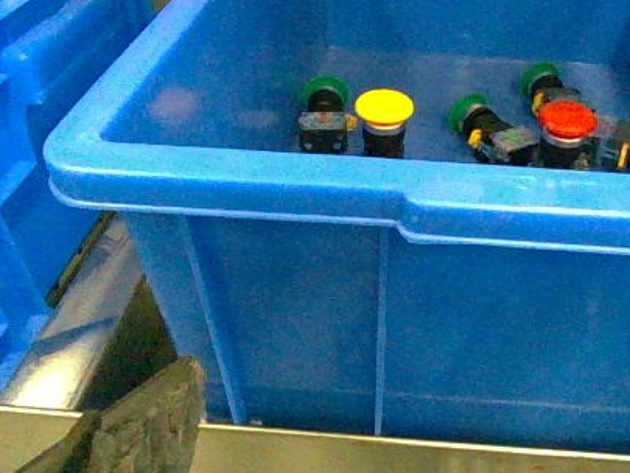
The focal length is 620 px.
The yellow button located at x=386, y=108 is roughly 4.1 cm across.
distance from the yellow button located at x=386, y=108 to the red button located at x=568, y=120 is roughly 12.9 cm
